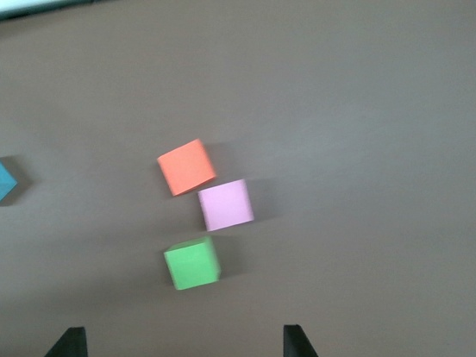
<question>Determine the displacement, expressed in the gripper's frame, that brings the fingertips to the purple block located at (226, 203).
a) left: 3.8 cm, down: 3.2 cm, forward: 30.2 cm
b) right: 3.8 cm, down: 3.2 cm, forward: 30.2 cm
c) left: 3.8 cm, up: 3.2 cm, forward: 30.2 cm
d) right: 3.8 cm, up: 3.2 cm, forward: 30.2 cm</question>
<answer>d</answer>
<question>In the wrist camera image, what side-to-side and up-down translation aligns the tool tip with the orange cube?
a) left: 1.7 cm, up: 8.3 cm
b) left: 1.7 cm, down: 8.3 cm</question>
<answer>a</answer>
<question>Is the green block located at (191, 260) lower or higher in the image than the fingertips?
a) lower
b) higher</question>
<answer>b</answer>
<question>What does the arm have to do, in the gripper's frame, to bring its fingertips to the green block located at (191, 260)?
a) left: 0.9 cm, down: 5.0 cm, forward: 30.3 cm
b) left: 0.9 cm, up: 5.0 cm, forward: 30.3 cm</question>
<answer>a</answer>
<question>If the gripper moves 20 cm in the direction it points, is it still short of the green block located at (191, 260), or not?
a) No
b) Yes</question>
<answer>b</answer>
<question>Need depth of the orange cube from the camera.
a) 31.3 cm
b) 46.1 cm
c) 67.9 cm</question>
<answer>b</answer>
